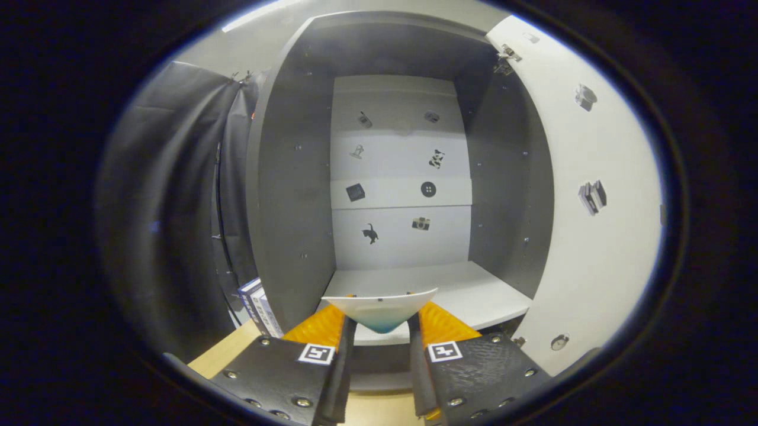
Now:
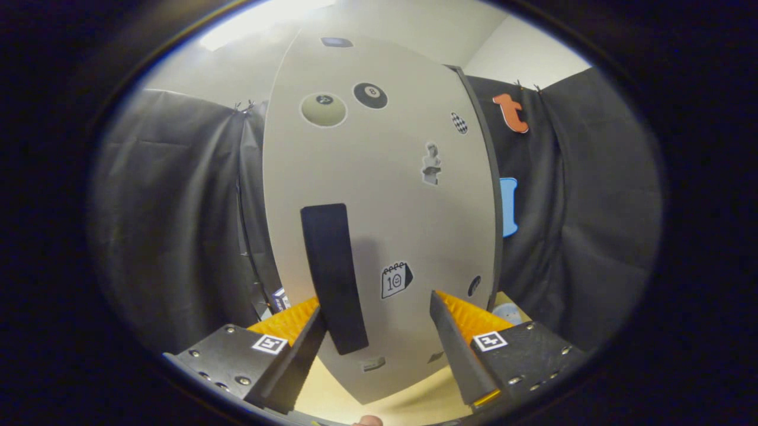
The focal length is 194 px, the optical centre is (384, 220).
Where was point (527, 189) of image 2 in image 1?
hidden
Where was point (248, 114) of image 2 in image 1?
[244, 84]
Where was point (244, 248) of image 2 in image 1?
[217, 229]
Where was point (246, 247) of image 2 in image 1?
[219, 228]
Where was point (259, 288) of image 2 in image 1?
[232, 278]
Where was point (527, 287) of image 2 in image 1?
hidden
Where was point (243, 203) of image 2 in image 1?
[221, 176]
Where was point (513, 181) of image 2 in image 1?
hidden
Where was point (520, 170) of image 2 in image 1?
hidden
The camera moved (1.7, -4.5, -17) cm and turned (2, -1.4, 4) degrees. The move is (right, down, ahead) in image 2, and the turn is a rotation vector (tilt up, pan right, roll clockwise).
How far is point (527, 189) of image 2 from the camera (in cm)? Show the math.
In image 1: hidden, so can't triangulate
Estimated depth ≈ 82.9 cm
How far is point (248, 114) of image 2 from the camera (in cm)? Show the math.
In image 1: (244, 84)
Lens distortion: too large to triangulate
Estimated depth ≈ 66.6 cm
